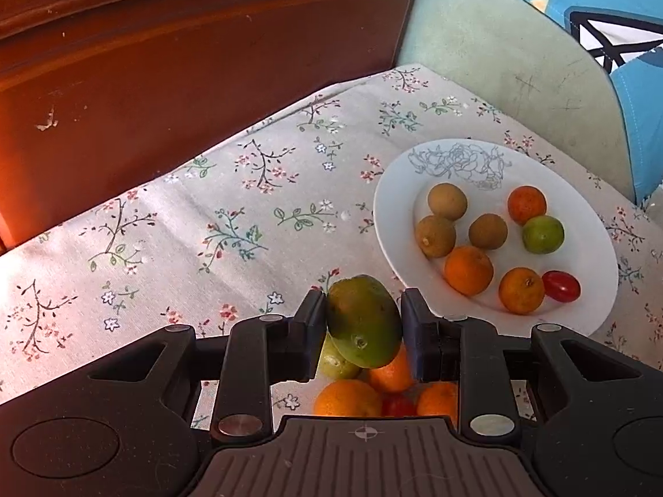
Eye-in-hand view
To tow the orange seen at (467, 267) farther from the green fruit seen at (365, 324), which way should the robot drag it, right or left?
Right
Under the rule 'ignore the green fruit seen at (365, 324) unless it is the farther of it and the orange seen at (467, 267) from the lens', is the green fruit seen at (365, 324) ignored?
Yes
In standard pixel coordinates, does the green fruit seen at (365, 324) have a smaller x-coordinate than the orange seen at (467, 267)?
Yes
